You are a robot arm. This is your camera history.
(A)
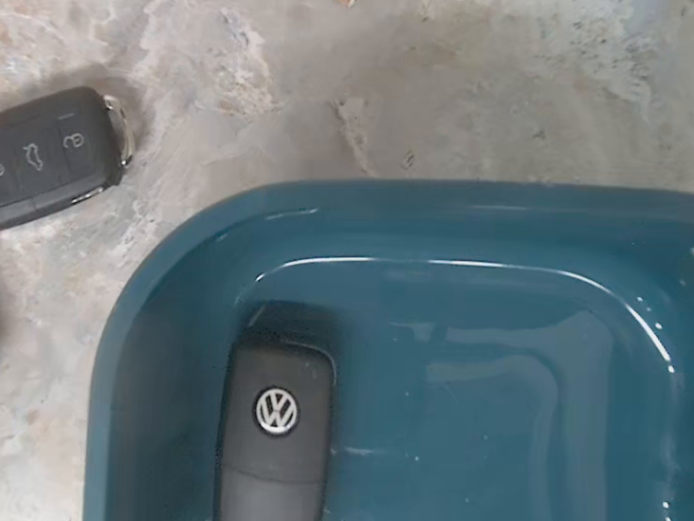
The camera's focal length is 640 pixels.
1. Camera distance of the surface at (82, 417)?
Roughly 0.211 m.
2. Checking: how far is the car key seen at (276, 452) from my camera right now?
Roughly 0.190 m.
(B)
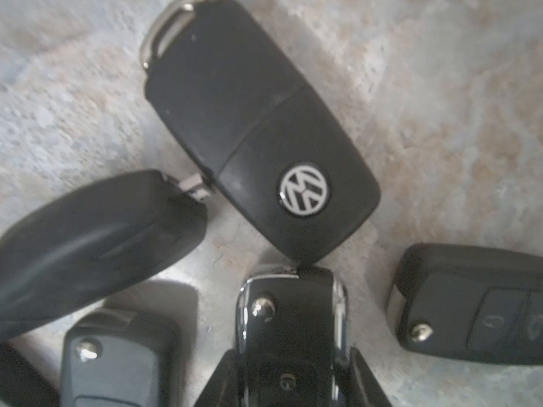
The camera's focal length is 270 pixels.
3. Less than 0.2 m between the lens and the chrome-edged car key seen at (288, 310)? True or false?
True.
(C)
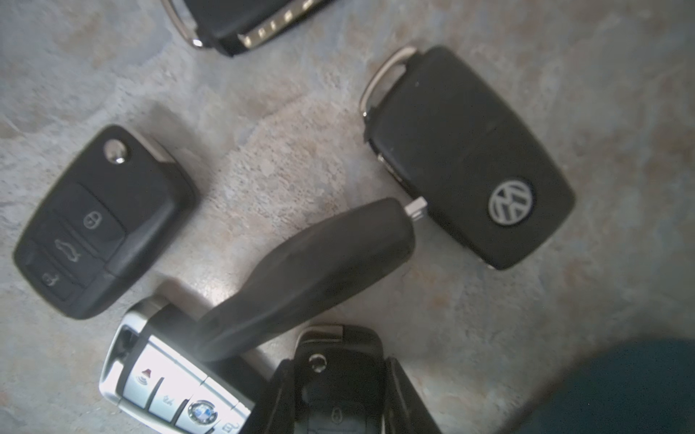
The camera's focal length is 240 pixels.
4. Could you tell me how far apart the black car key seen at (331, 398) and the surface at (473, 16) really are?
Roughly 0.130 m.
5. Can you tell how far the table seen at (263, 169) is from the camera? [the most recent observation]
Roughly 0.091 m.
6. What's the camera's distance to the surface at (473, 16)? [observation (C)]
Roughly 0.080 m.
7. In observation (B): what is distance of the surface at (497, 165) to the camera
Roughly 0.086 m.
